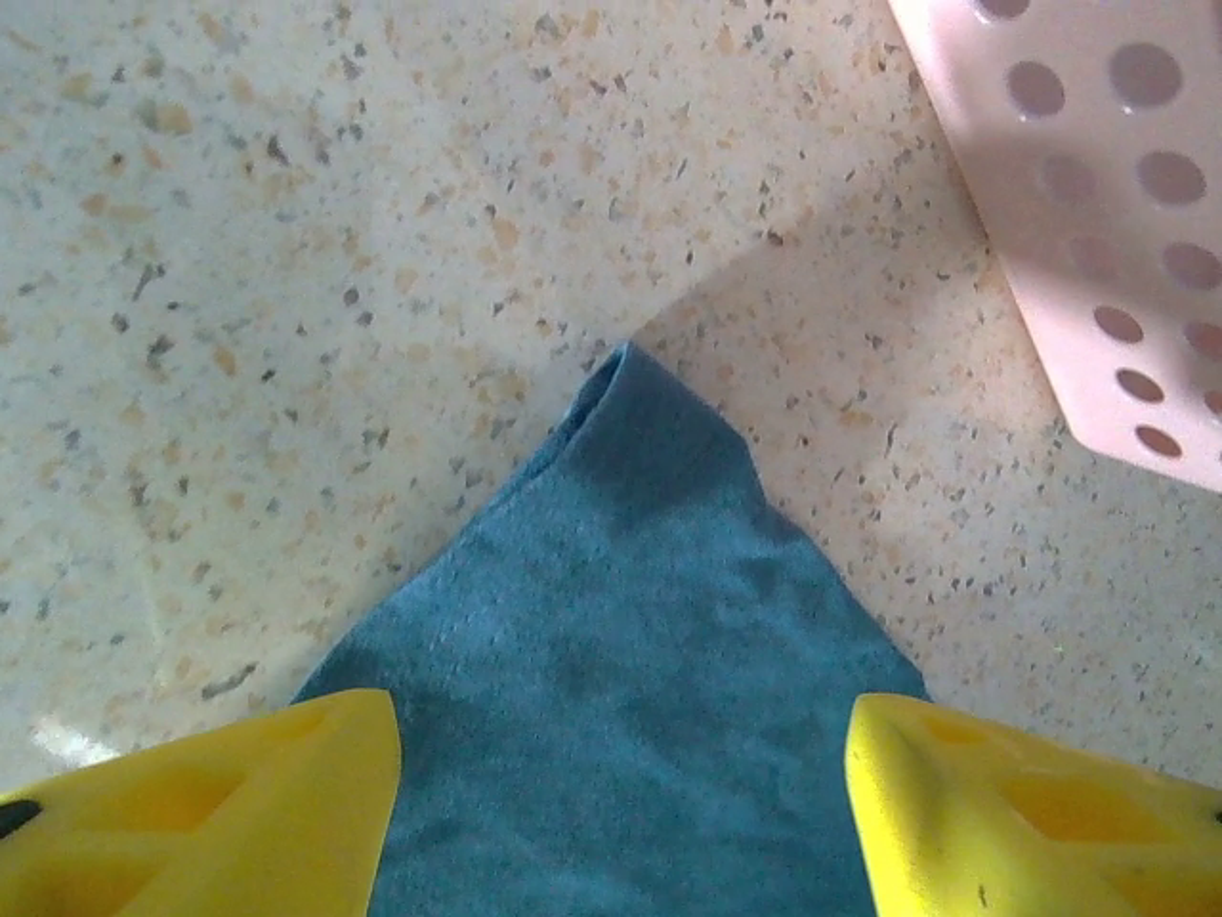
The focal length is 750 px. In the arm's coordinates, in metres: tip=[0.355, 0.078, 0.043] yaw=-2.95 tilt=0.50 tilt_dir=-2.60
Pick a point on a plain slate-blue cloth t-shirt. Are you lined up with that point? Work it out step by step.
Plain slate-blue cloth t-shirt: pixel (631, 690)
Where the gripper would land: (534, 619)
Error right in the image ≈ 0.018 m
Error up in the image ≈ -0.019 m
Image right, in the arm's axes = (cos(yaw), sin(yaw)) = (cos(-2.95), sin(-2.95)) = (-0.982, -0.190)
Image up, in the arm's axes = (-sin(yaw), cos(yaw)) = (0.190, -0.982)
Move = error right × image right + error up × image up = 0.018 × (-0.982, -0.190) + (-0.019) × (0.190, -0.982) = (-0.021, 0.015) m
Goal = tip + move = (0.355, 0.078) + (-0.021, 0.015) = (0.334, 0.093) m
Length of the move = √((-0.021)² + 0.015²) = 0.026 m
Lined up (within 0.02 m)? 0.026 ≥ 0.02, so no
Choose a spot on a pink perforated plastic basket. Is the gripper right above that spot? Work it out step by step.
Pink perforated plastic basket: pixel (1089, 213)
Where the gripper would land: (534, 619)
Error right in the image ≈ 0.084 m
Error up in the image ≈ 0.062 m
Image right, in the arm's axes = (cos(yaw), sin(yaw)) = (cos(-2.95), sin(-2.95)) = (-0.982, -0.190)
Image up, in the arm's axes = (-sin(yaw), cos(yaw)) = (0.190, -0.982)
Move = error right × image right + error up × image up = 0.084 × (-0.982, -0.190) + 0.062 × (0.190, -0.982) = (-0.071, -0.077) m
Goal = tip + move = (0.355, 0.078) + (-0.071, -0.077) = (0.284, 0.001) m
Length of the move = √((-0.071)² + (-0.077)²) = 0.105 m
Lined up (within 0.02 m)? 0.105 ≥ 0.02, so no
